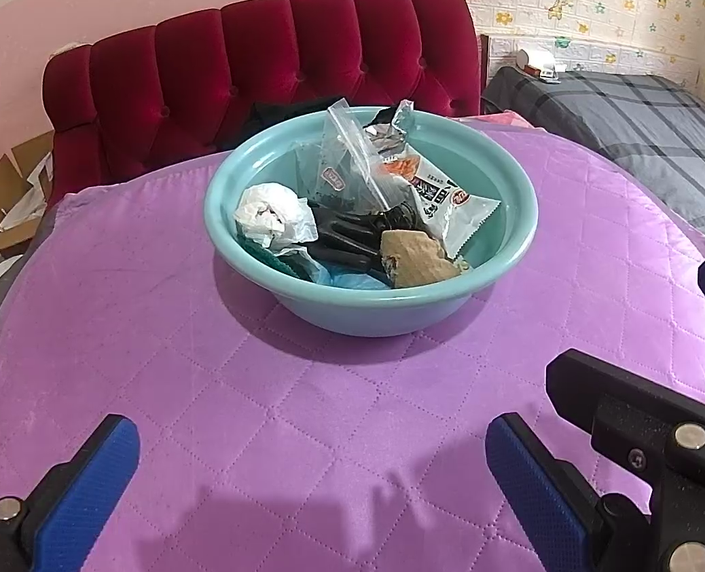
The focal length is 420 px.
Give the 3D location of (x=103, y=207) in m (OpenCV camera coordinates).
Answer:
(-0.313, -0.102, 0.458)

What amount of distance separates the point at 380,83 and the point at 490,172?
82.9 cm

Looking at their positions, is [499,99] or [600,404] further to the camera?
[499,99]

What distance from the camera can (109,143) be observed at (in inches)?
36.82

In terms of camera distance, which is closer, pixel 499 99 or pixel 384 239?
pixel 384 239

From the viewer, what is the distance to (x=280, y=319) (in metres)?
0.354

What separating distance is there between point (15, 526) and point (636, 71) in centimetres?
210.5

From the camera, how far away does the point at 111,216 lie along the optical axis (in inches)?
17.67

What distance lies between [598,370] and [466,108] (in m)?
1.255

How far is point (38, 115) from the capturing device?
95.2cm

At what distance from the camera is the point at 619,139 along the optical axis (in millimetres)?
969

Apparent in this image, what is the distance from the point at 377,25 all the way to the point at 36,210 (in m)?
1.058

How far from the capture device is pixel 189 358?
32.5 centimetres

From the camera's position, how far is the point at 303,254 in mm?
331

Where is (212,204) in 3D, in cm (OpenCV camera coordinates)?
(-10.8, -6.5, 31.1)

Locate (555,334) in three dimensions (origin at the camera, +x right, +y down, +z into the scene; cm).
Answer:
(17.8, 4.0, 33.2)

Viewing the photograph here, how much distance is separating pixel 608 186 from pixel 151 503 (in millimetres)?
594

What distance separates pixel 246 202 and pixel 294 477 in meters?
0.201

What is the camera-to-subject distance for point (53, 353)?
12.50 inches

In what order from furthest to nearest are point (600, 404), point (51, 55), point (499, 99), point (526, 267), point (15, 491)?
point (499, 99), point (51, 55), point (526, 267), point (15, 491), point (600, 404)

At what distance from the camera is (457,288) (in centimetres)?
24.7

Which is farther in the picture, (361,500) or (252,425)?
(252,425)

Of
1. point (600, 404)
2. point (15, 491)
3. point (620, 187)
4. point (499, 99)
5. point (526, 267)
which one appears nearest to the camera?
point (600, 404)
